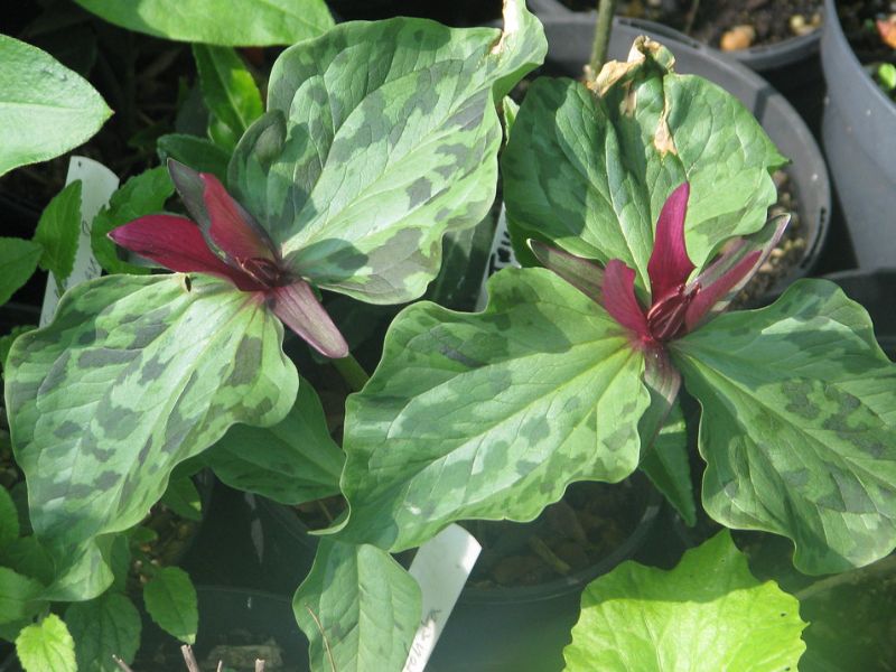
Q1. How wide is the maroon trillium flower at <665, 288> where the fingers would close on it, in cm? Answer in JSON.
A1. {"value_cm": 7}

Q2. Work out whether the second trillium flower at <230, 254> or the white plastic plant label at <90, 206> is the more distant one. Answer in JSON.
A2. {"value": "white plastic plant label"}

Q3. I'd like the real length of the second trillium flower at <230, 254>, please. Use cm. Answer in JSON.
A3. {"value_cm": 8}

